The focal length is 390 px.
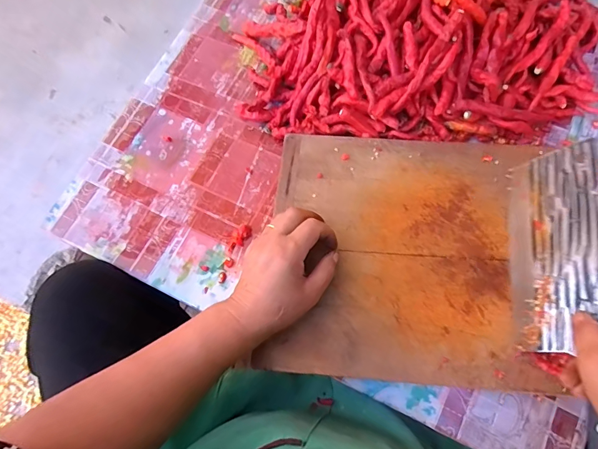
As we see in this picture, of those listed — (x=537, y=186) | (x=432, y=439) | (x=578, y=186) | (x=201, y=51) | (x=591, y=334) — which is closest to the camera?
(x=591, y=334)

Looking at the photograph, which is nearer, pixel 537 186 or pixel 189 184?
pixel 537 186

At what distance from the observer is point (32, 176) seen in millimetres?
621

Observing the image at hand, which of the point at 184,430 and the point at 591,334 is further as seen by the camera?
the point at 184,430

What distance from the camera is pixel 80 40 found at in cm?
71.0

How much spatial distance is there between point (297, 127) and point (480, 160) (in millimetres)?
217

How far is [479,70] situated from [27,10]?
2.580ft

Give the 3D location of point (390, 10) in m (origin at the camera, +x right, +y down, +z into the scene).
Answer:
(0.108, -0.249, 0.441)

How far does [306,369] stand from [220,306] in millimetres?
102

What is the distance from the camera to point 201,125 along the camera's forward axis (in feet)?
1.682

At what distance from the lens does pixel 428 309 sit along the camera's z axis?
375 mm

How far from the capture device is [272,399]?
460 mm

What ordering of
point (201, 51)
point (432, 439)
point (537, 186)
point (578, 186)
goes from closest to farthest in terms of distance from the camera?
point (578, 186) < point (537, 186) < point (432, 439) < point (201, 51)

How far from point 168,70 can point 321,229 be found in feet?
1.152

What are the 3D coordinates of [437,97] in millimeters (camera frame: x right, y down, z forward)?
(165, -151, 445)

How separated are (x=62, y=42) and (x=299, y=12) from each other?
1.508 feet

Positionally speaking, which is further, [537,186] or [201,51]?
[201,51]

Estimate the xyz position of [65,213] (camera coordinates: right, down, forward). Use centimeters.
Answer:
(-28.3, -1.3, 50.0)

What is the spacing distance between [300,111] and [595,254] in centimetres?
34.0

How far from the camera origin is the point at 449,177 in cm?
41.5

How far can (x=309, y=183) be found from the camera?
435 millimetres

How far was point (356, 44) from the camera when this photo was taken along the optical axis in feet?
1.487

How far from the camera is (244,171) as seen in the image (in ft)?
1.579
